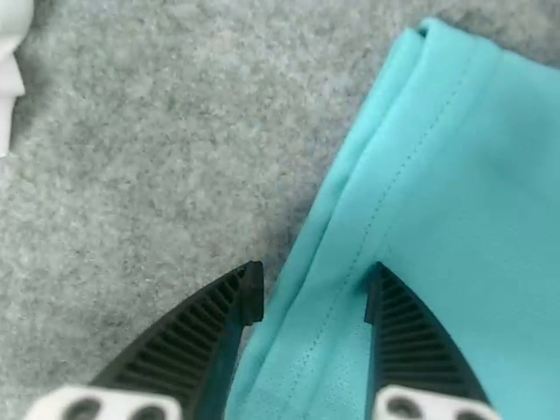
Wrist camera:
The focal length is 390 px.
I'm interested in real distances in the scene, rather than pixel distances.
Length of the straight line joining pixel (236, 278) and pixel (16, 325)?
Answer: 9.1 centimetres
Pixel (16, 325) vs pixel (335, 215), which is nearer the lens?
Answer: pixel (335, 215)
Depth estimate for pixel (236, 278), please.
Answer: 11.4 centimetres
